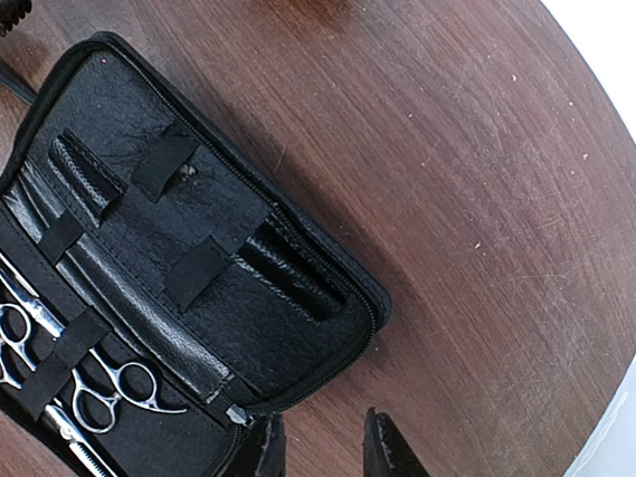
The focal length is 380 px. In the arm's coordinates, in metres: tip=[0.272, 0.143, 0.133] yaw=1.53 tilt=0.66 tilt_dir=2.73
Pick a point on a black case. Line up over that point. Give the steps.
Black case: pixel (125, 207)
Going straight down, the gripper lands at: (271, 370)
Gap right in the picture ≈ -0.078 m
Gap up in the picture ≈ 0.083 m
Picture right, in the arm's axes = (cos(yaw), sin(yaw)) = (cos(1.53), sin(1.53)) = (0.041, 0.999)
Picture up, in the arm's axes = (-sin(yaw), cos(yaw)) = (-0.999, 0.041)
Move = gap right × picture right + gap up × picture up = -0.078 × (0.041, 0.999) + 0.083 × (-0.999, 0.041) = (-0.086, -0.075) m
Target = tip + move = (0.272, 0.143) + (-0.086, -0.075) = (0.186, 0.068) m
Length of the move = √((-0.086)² + (-0.075)²) = 0.114 m
Already lined up (within 0.02 m)? 0.114 ≥ 0.02, so no
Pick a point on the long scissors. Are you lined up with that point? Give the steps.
Long scissors: pixel (30, 308)
Going straight down, the gripper lands at: (271, 370)
Gap right in the picture ≈ -0.139 m
Gap up in the picture ≈ 0.026 m
Picture right, in the arm's axes = (cos(yaw), sin(yaw)) = (cos(1.53), sin(1.53)) = (0.041, 0.999)
Picture up, in the arm's axes = (-sin(yaw), cos(yaw)) = (-0.999, 0.041)
Move = gap right × picture right + gap up × picture up = -0.139 × (0.041, 0.999) + 0.026 × (-0.999, 0.041) = (-0.032, -0.138) m
Target = tip + move = (0.272, 0.143) + (-0.032, -0.138) = (0.240, 0.005) m
Length of the move = √((-0.032)² + (-0.138)²) = 0.142 m
Lined up (within 0.02 m)? 0.142 ≥ 0.02, so no
